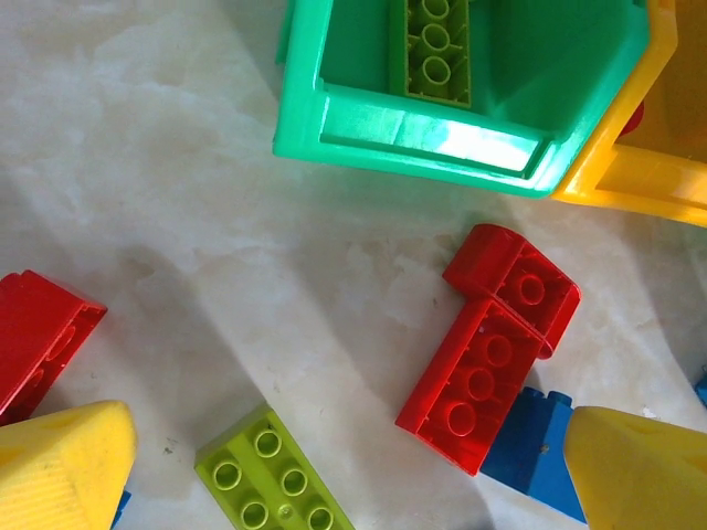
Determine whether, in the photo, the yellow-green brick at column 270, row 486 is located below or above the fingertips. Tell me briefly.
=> In the photo, the yellow-green brick at column 270, row 486 is below the fingertips.
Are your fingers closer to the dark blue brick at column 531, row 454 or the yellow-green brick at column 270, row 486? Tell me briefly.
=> closer: the yellow-green brick
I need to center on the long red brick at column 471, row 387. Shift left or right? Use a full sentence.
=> For the long red brick at column 471, row 387, it's right.
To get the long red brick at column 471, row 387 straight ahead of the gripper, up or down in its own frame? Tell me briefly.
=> It's down in the gripper's frame.
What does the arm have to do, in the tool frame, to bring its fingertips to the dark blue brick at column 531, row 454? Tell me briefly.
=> Go 2.8in right, 2.7in down and 2.0in forward.
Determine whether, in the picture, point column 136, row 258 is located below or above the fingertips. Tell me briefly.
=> In the picture, point column 136, row 258 is above the fingertips.
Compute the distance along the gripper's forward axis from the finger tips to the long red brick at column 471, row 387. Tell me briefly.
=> The long red brick at column 471, row 387: 2.7in.
